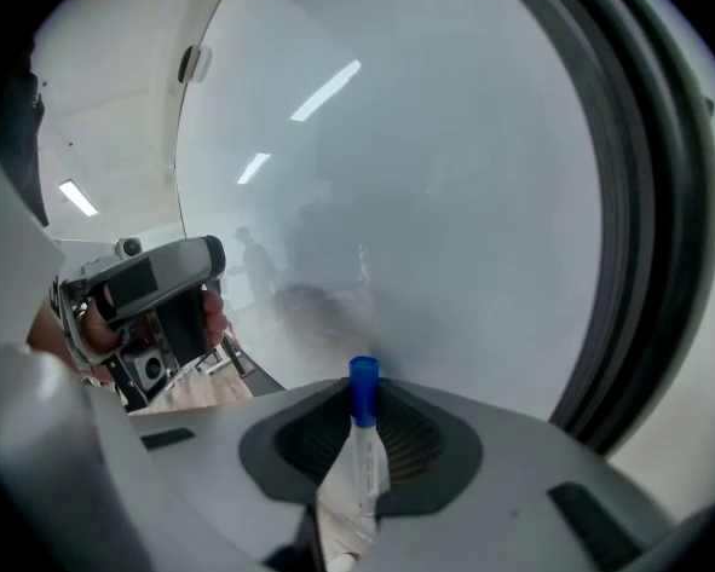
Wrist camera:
1. In this image, which is closer: the point at x=258, y=175 or the point at x=391, y=391?
point at x=391, y=391
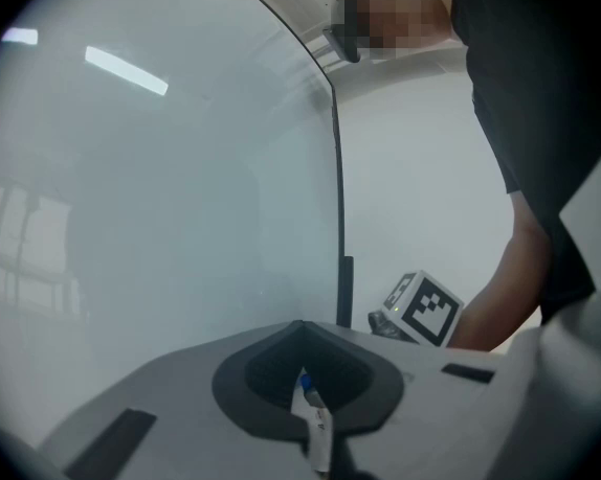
2. In this image, which is closer: the point at x=396, y=114 or the point at x=230, y=230?
point at x=230, y=230
